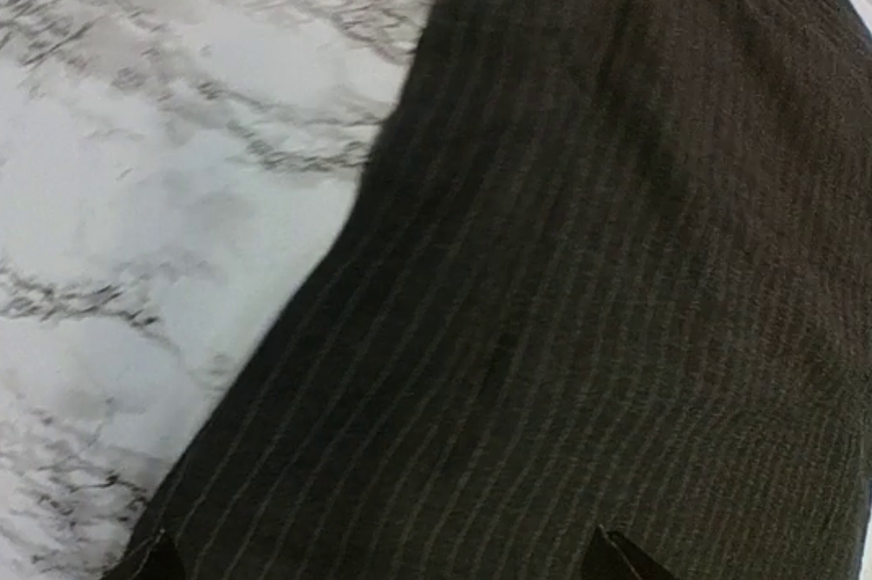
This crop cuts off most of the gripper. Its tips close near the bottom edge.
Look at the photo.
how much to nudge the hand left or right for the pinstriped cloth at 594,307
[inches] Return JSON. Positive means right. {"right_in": 3.7}
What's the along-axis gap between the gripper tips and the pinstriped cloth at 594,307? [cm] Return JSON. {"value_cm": 14.7}
